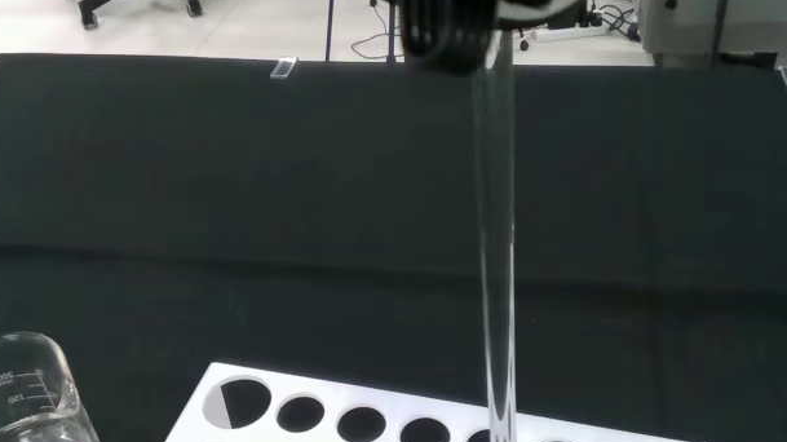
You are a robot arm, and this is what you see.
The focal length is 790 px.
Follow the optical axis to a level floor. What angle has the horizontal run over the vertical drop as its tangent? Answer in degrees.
53
